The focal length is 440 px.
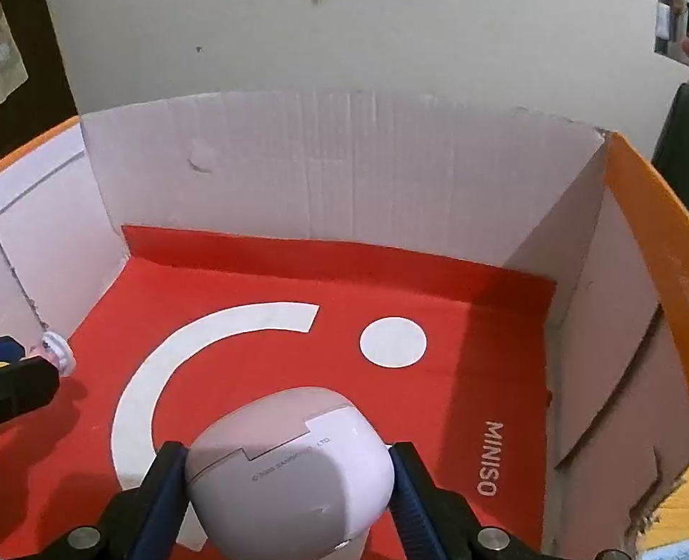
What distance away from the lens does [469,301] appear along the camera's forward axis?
21.6 centimetres

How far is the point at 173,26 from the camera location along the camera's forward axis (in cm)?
105.7

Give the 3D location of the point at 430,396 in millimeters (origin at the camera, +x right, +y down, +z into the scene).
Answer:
(38, 49, 182)

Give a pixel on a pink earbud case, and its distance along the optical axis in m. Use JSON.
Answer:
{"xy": [289, 477], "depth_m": 0.090}

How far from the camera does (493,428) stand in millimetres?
168

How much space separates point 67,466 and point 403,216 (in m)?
0.190

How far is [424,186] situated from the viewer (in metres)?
0.191

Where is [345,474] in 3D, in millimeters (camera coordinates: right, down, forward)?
(1, 43, 92)

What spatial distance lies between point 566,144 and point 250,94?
0.137m

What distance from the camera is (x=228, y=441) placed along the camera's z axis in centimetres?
9.8

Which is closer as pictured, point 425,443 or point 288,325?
point 425,443

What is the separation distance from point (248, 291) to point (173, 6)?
118.7 centimetres

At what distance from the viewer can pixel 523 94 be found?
39.34 inches

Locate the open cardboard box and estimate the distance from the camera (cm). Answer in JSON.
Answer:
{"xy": [360, 184], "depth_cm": 19.8}

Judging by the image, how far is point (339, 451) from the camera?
95 millimetres

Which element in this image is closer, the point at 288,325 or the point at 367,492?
the point at 367,492

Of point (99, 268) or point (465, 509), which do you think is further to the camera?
point (99, 268)

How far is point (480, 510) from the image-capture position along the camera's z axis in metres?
0.139

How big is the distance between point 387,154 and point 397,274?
0.202ft
